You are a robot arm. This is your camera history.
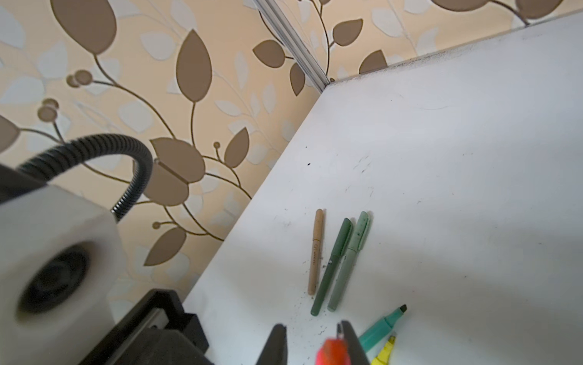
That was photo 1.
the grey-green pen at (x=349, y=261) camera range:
35cm
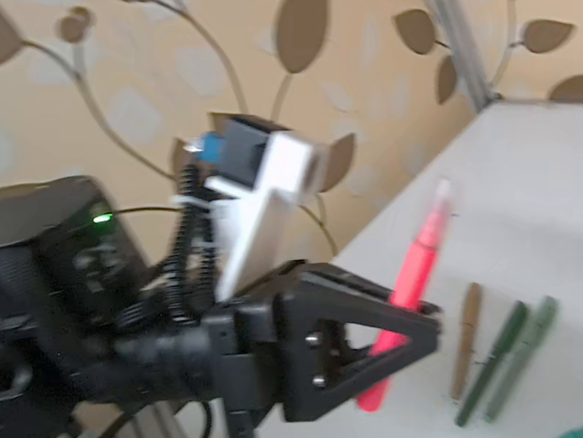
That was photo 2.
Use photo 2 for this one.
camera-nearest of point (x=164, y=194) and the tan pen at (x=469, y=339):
The tan pen at (x=469, y=339)
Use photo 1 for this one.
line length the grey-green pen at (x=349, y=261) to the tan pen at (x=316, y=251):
7cm
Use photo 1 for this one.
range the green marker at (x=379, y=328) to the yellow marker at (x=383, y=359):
3cm
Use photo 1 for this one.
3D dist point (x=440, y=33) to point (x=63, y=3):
71cm
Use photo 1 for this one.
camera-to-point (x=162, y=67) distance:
61cm
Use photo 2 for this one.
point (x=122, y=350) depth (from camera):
29cm
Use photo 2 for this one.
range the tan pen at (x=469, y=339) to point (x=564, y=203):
21cm
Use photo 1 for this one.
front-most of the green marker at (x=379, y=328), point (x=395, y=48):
The green marker at (x=379, y=328)
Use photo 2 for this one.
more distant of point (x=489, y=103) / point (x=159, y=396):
Point (x=489, y=103)
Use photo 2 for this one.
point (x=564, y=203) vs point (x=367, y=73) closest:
Point (x=564, y=203)
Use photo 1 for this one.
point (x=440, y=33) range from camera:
49cm
